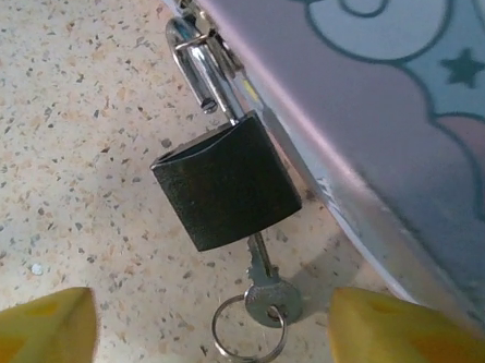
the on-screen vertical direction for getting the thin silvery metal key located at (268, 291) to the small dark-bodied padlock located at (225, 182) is up
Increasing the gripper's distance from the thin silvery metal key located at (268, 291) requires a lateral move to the left.
